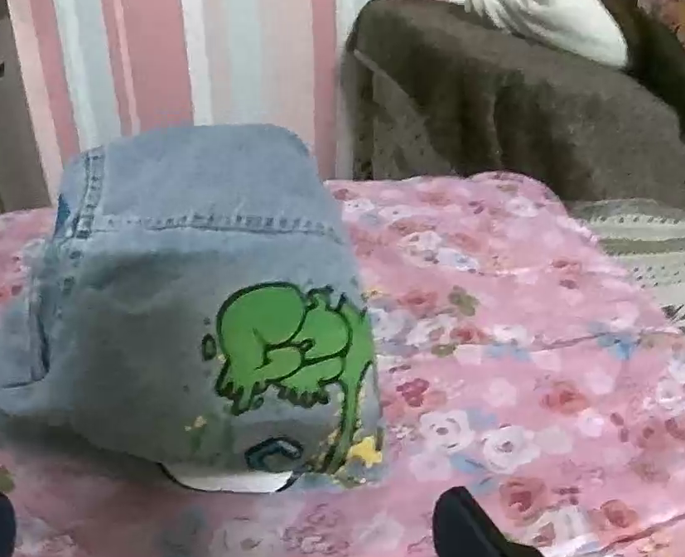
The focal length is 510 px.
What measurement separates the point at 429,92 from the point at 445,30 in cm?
12.1

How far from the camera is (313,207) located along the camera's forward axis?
0.290 m

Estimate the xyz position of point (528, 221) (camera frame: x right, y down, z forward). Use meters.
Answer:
(0.207, -0.066, 0.535)

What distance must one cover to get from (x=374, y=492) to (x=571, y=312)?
0.251m

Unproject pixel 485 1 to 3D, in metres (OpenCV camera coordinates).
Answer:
(0.269, -0.473, 0.763)

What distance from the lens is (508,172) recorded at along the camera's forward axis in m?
0.639

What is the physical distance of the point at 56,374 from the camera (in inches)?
8.48

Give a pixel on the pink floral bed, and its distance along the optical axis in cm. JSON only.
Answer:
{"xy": [509, 501], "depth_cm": 24.8}

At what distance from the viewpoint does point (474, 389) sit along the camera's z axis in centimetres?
32.0

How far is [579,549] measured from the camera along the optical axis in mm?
225

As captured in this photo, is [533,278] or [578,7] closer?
[533,278]

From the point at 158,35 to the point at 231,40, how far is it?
140 mm

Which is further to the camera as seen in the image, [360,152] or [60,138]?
[360,152]

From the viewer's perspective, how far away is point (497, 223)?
524 mm

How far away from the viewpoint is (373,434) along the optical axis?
0.231 metres

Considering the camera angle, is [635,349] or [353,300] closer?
[353,300]

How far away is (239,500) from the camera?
0.766ft

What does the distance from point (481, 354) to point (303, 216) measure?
0.159 metres
